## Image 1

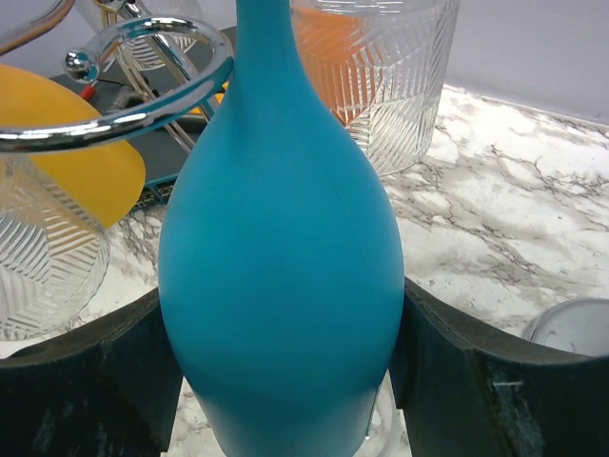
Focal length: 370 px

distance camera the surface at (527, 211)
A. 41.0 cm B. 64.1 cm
A
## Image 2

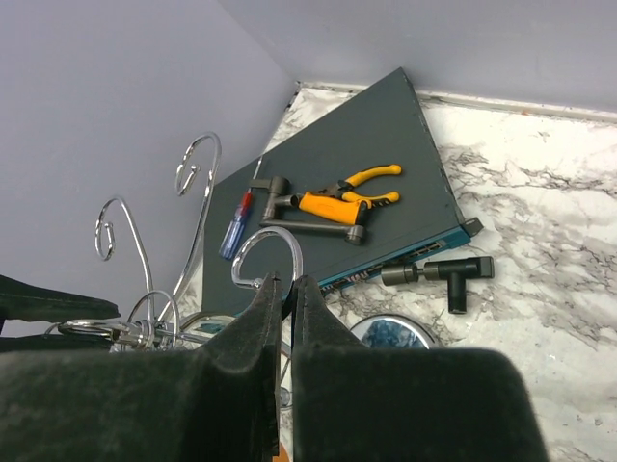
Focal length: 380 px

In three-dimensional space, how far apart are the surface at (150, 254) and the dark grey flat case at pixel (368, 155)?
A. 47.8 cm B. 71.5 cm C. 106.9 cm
A
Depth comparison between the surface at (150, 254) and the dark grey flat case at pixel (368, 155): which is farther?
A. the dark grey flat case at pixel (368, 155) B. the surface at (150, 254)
B
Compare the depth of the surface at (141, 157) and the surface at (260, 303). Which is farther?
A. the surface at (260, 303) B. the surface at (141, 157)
B
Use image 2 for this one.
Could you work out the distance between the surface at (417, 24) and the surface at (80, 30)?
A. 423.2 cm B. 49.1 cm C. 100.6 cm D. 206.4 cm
B
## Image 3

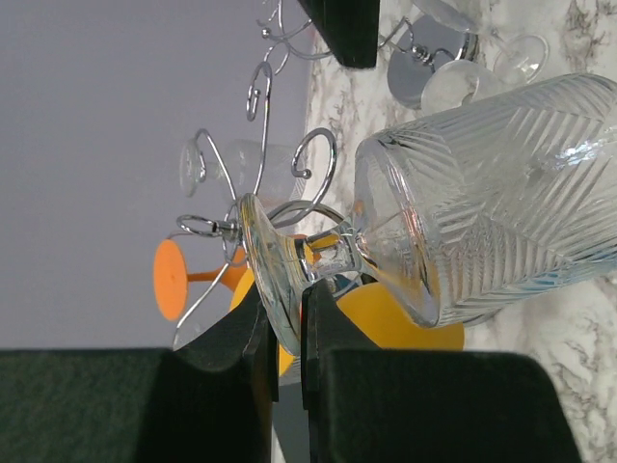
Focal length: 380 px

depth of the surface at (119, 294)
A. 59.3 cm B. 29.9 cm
A
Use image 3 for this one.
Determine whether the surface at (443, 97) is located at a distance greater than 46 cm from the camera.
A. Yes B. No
B
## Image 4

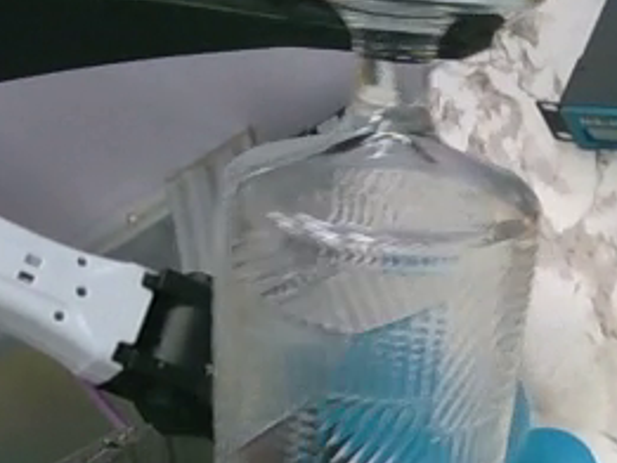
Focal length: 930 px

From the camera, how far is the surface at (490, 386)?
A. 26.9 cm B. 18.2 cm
B
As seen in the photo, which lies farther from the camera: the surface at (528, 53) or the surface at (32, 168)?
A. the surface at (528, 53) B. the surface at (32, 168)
B
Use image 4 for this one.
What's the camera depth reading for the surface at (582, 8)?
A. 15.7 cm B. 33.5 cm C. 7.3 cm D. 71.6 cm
D
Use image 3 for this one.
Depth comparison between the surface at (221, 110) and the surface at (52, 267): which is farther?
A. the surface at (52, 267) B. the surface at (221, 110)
B
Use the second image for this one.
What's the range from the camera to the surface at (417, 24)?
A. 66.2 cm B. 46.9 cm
B
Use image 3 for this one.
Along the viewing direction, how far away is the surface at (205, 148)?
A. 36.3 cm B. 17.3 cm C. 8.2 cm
A
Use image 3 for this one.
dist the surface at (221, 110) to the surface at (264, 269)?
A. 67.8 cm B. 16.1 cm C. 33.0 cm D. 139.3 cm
A
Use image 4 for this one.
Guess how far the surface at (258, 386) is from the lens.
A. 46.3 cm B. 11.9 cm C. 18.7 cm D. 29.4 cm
C
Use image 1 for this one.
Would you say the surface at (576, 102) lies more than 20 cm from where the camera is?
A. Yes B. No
A
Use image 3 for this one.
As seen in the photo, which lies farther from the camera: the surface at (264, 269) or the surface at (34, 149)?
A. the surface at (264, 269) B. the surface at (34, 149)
B
